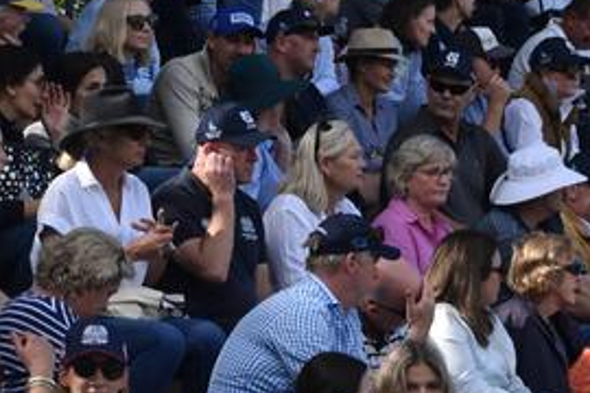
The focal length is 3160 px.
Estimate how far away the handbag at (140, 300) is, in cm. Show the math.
Edge pixels: (109, 301), (180, 305)
True size ≈ 25.8 cm
Size in the image = √((180 - 109)² + (305 - 301)²) = 71 px
Distance from the camera = focal length · true size / size in the image = 3160 · 25.8 / 71 = 1148.3 cm
